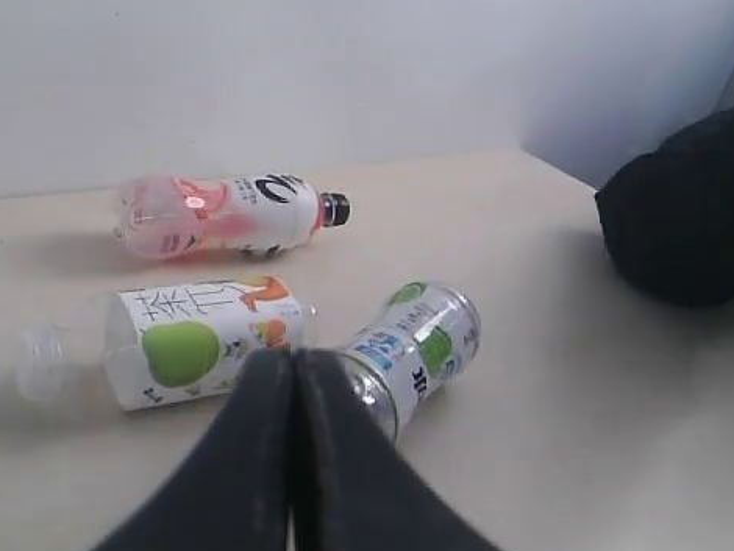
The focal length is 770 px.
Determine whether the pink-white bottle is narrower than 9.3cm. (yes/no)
Yes
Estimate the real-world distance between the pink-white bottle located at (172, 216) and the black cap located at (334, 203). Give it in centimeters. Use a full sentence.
Taking depth into account, the pink-white bottle located at (172, 216) and the black cap located at (334, 203) are 15.6cm apart.
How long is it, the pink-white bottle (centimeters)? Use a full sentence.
A ruler laid along the pink-white bottle would read about 20.6cm.
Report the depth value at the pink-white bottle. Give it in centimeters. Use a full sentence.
Along the camera's viewing axis, the pink-white bottle is 60.1cm out.
